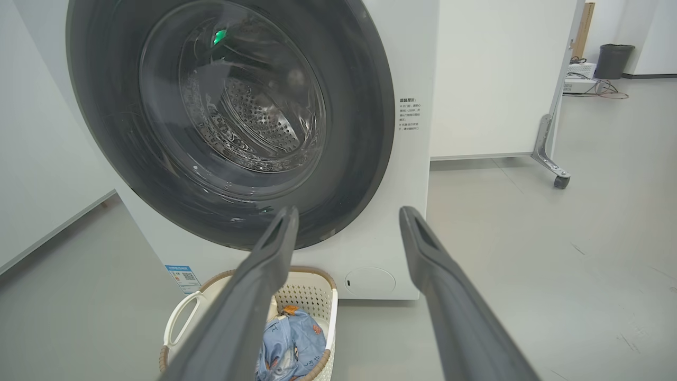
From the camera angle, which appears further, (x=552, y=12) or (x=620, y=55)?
(x=620, y=55)

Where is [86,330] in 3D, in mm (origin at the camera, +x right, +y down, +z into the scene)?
(-645, 309, 634)

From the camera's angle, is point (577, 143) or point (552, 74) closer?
point (552, 74)

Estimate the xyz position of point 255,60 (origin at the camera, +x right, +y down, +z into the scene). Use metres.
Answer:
(-0.120, -0.219, 0.375)

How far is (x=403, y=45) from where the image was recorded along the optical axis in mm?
316

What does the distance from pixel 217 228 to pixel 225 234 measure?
18mm

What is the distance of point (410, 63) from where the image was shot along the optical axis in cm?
32.6

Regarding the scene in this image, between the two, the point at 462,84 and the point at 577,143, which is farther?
the point at 577,143

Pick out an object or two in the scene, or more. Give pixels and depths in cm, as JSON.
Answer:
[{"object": "dark bin", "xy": [613, 60], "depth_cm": 217.8}, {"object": "door", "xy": [359, 132], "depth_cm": 34.5}]

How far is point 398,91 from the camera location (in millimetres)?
346

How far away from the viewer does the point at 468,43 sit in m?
0.83

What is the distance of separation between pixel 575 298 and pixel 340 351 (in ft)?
1.79

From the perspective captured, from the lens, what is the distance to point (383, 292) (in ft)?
1.89

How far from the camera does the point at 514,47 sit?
0.83 m

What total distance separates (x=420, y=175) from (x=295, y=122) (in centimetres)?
22.0

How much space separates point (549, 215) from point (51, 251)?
5.822 ft

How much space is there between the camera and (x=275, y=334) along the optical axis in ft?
1.57

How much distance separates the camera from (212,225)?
0.46m
